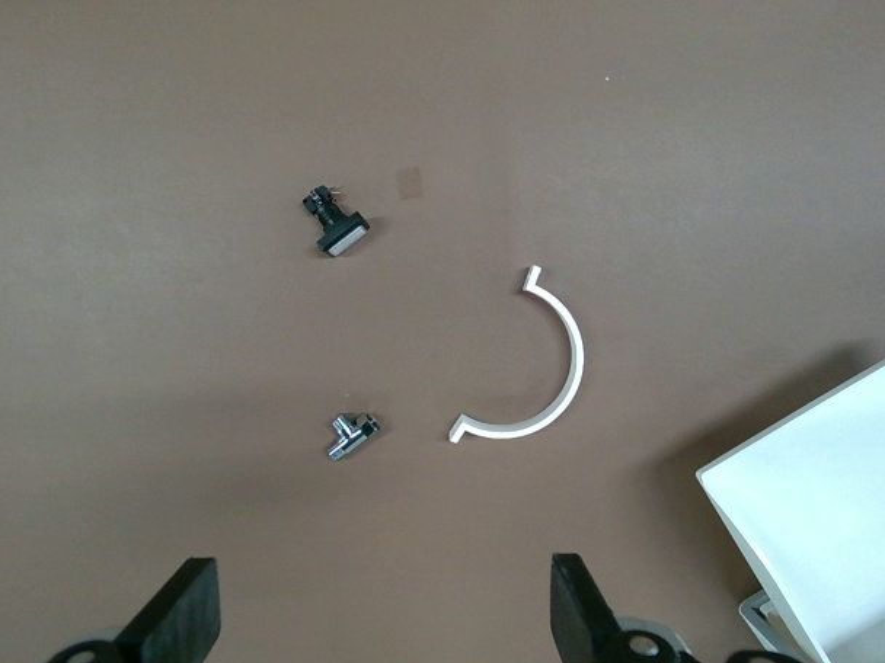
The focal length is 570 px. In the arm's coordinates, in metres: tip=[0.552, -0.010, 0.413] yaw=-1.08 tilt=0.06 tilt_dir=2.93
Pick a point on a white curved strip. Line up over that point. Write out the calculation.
White curved strip: pixel (466, 425)
Where the gripper would land: (429, 362)
Gap right in the image ≈ 0.036 m
Gap up in the image ≈ -0.061 m
Image right, in the arm's axes = (cos(yaw), sin(yaw)) = (cos(-1.08), sin(-1.08)) = (0.471, -0.882)
Image up, in the arm's axes = (-sin(yaw), cos(yaw)) = (0.882, 0.471)
Move = gap right × image right + gap up × image up = 0.036 × (0.471, -0.882) + (-0.061) × (0.882, 0.471) = (-0.037, -0.060) m
New position = tip + move = (0.552, -0.010) + (-0.037, -0.060) = (0.515, -0.070) m
Distance to move = √((-0.037)² + (-0.060)²) = 0.070 m
Lined up before the move (within 0.02 m)? 0.070 ≥ 0.02, so no
